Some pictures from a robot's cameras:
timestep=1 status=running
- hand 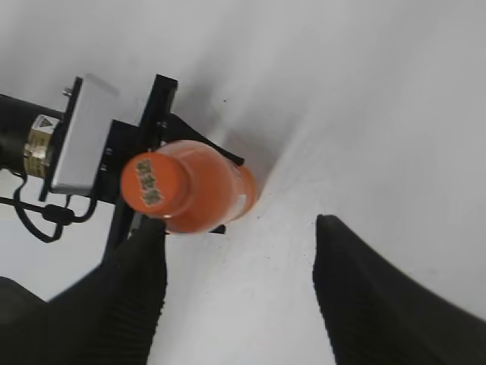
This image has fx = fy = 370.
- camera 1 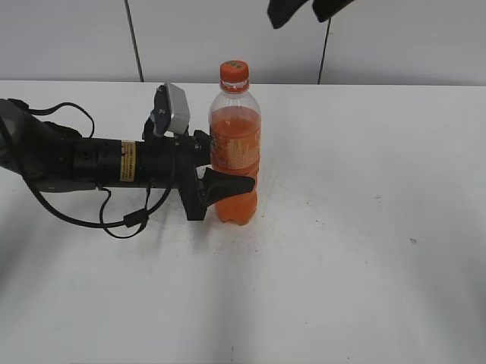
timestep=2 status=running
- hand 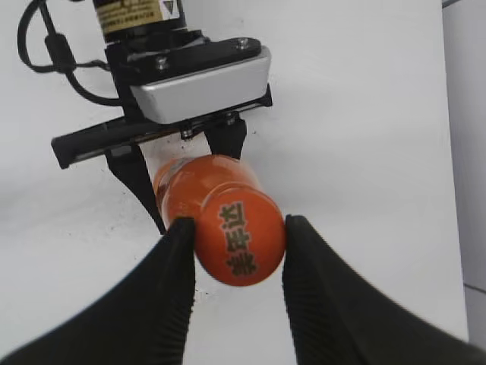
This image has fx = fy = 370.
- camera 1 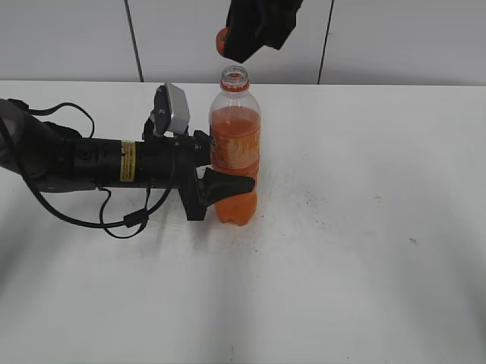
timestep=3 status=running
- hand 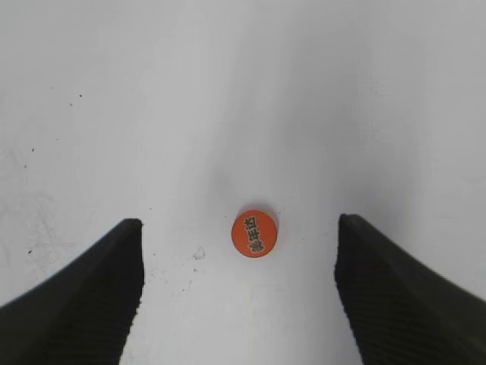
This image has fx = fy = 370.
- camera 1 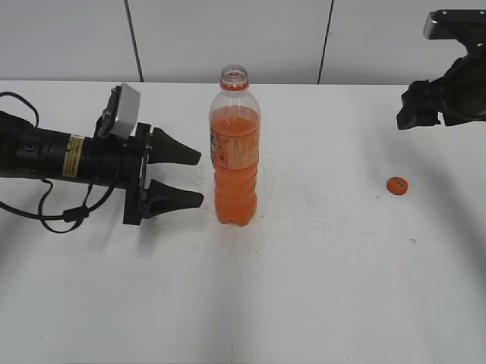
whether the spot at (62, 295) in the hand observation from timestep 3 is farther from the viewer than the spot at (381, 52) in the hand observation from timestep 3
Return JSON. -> {"result": false}
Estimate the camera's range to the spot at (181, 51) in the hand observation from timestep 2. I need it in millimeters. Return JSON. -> {"result_mm": 192}
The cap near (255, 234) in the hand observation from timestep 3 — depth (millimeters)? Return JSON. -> {"result_mm": 224}
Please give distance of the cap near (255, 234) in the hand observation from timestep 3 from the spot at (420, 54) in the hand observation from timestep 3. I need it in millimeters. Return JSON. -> {"result_mm": 159}
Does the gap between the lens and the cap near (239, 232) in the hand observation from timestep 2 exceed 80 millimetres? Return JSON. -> {"result": true}
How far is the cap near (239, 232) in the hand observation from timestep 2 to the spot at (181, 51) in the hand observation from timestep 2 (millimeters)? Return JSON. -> {"result_mm": 118}
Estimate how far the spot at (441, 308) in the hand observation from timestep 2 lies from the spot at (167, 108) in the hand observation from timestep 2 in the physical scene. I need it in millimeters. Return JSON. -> {"result_mm": 449}
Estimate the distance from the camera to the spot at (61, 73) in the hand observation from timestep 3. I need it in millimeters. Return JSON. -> {"result_mm": 255}
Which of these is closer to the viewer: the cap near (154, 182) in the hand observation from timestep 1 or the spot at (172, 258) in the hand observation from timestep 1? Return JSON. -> {"result": "cap near (154, 182) in the hand observation from timestep 1"}
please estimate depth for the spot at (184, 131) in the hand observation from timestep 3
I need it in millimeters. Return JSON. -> {"result_mm": 247}
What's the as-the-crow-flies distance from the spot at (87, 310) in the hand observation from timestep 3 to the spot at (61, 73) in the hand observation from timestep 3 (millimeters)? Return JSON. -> {"result_mm": 218}
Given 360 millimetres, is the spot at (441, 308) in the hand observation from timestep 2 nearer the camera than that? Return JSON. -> {"result": false}
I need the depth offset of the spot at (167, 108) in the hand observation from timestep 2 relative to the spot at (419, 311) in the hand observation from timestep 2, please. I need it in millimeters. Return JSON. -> {"result_mm": -274}
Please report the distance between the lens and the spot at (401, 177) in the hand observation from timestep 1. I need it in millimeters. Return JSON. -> {"result_mm": 390}
